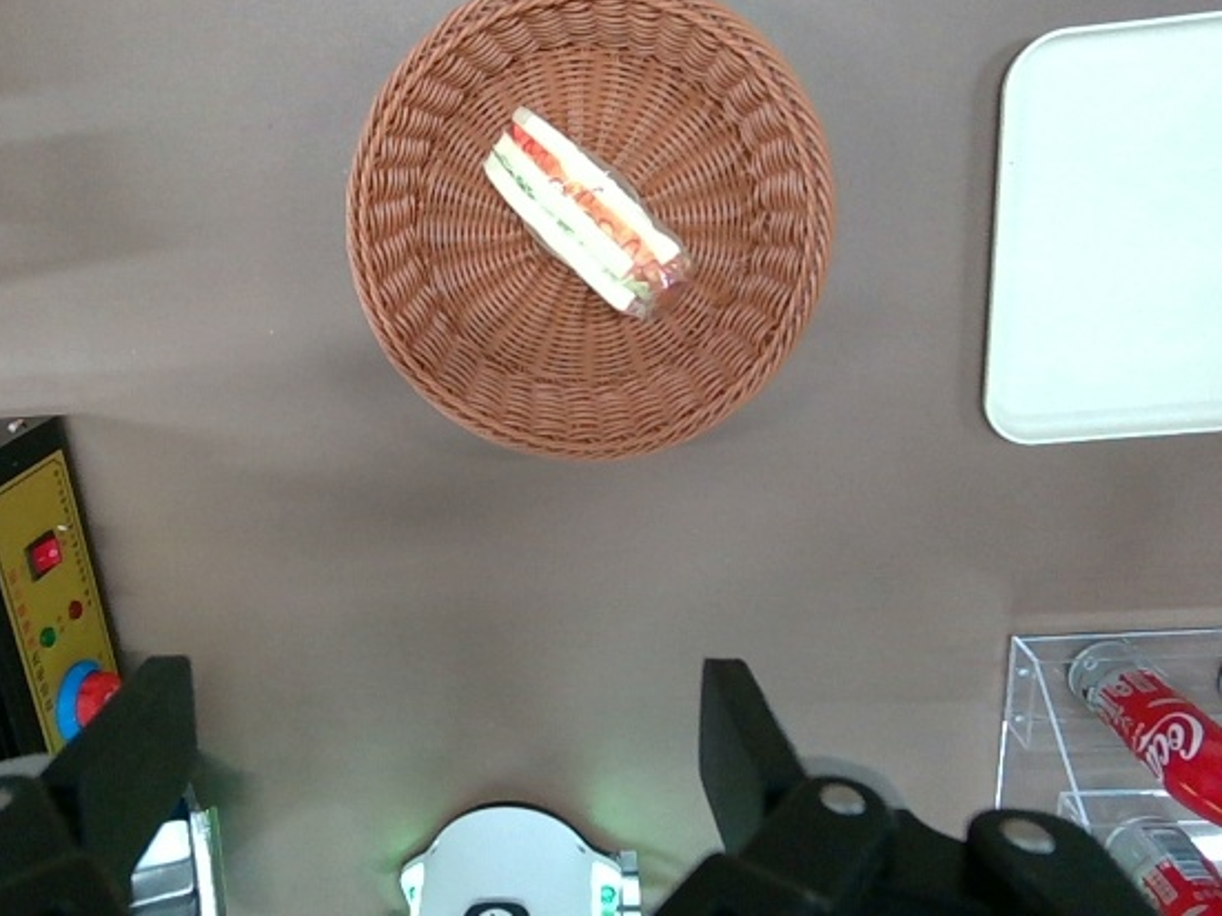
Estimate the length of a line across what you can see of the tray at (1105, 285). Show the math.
True size ~ 26.8 cm
Opposite edges: (1103, 25), (1103, 438)
Apparent size = 438 - 25 = 413 px
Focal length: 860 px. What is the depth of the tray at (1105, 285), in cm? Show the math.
Distance = focal length * true size / apparent size = 860 * 26.8 / 413 = 55.8 cm
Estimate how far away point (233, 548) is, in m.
0.663
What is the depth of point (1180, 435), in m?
0.589
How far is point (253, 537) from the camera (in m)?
0.659
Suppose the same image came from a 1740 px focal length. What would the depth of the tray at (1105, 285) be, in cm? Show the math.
Distance = focal length * true size / apparent size = 1740 * 26.8 / 413 = 112.9 cm
